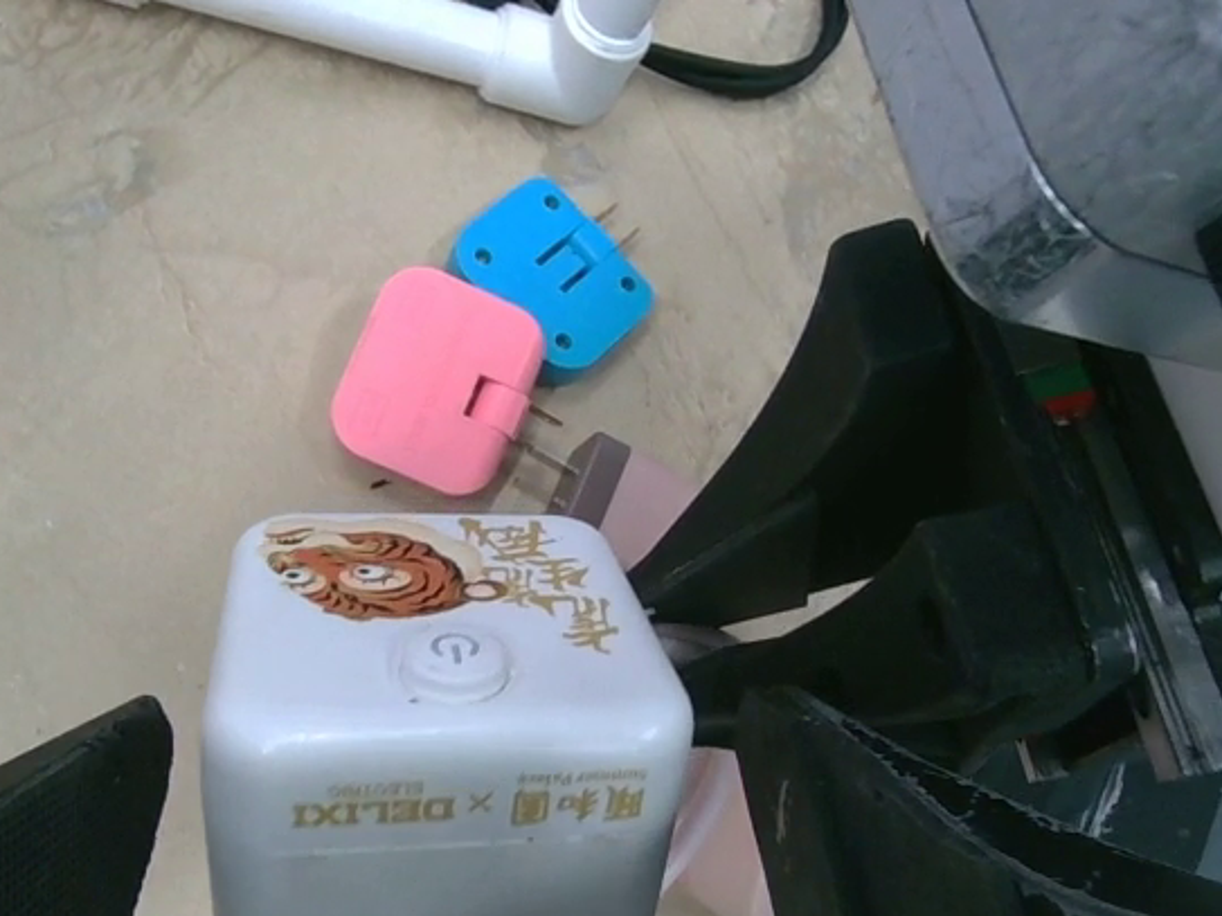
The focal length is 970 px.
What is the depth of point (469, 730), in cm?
10.6
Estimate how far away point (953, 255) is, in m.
0.073
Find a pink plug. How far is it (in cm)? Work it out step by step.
Pixel: (448, 349)
Edges: (398, 474), (481, 292)
Span in pixels = sqrt((481 - 398)^2 + (474 - 292)^2) = 200 px
Actual span ≈ 6.4 cm
Depth = focal length * actual span / span in pixels = 970 * 6.4 / 200 = 31.0 cm
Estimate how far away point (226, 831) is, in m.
0.107
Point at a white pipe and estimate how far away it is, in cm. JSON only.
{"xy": [550, 66], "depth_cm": 34.1}
